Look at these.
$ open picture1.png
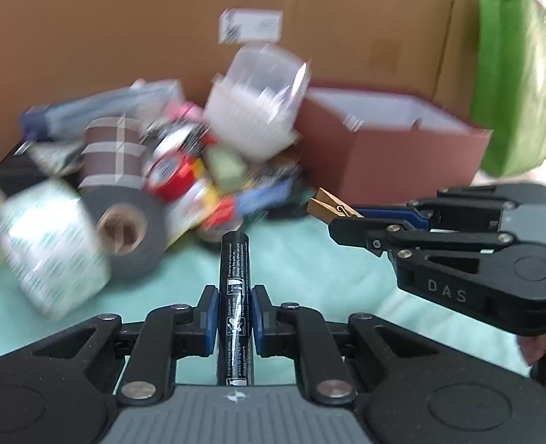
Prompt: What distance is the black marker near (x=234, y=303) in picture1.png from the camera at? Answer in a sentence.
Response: The camera is 12.9 centimeters from the black marker near (x=234, y=303) in picture1.png.

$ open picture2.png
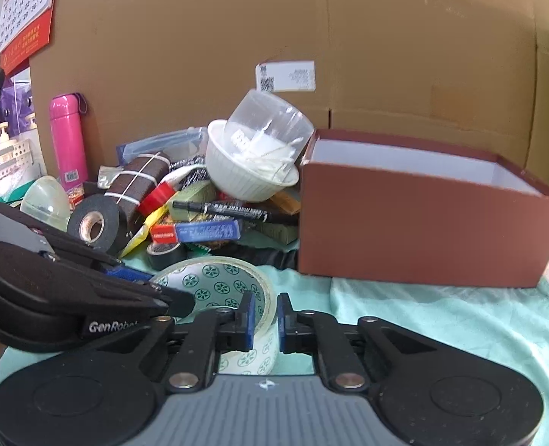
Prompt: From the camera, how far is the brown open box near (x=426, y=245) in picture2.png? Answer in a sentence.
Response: I'd say 21.8 centimeters.

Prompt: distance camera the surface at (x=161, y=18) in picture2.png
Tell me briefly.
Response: About 32.9 centimeters from the camera.

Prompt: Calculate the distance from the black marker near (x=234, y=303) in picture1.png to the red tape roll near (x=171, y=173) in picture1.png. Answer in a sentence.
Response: I get 18.3 centimeters.

